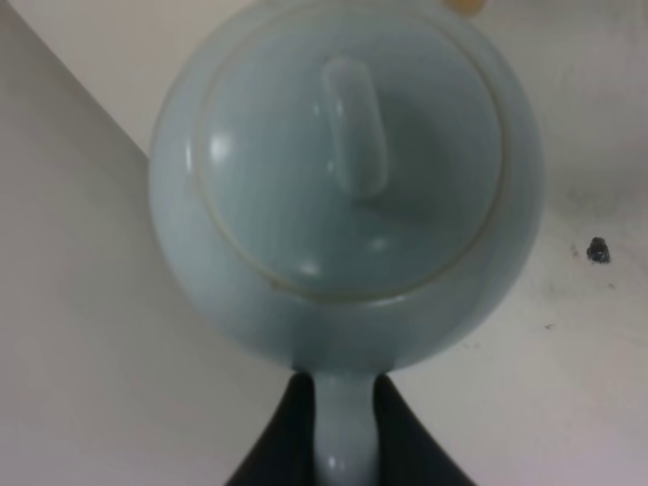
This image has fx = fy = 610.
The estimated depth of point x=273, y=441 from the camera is 93 mm.
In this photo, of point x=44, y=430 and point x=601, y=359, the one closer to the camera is point x=601, y=359.
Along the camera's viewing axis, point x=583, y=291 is 237 mm out.
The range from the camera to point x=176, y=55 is 282 mm.
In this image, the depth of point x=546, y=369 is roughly 276 mm.
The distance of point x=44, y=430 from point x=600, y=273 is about 292 mm.
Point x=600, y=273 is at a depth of 227 mm.
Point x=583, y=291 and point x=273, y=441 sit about 179 mm from each other.
